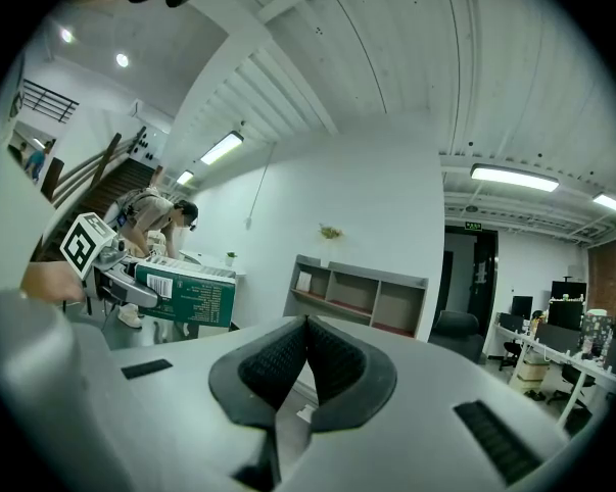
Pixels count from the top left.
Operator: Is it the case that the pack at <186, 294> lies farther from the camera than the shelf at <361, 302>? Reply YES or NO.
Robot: NO
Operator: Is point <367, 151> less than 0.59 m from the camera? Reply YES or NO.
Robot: NO
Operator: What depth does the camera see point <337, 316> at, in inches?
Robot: Roughly 43 in.
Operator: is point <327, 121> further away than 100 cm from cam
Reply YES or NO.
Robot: YES
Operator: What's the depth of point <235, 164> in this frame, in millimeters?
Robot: Close to 2874 mm.
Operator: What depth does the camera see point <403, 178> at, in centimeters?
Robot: The depth is 106 cm.
